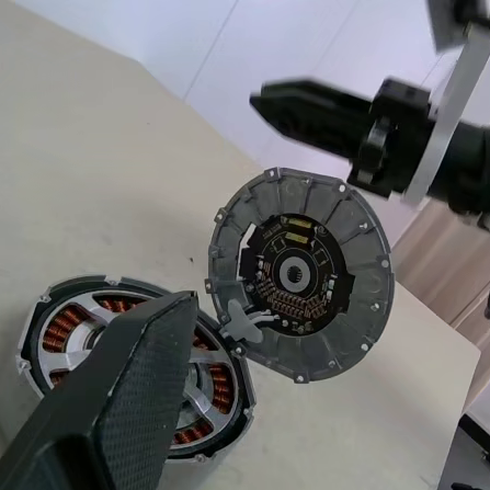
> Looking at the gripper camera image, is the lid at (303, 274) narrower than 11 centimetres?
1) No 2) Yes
2) Yes
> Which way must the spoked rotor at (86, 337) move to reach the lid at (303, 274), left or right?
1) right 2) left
1) right
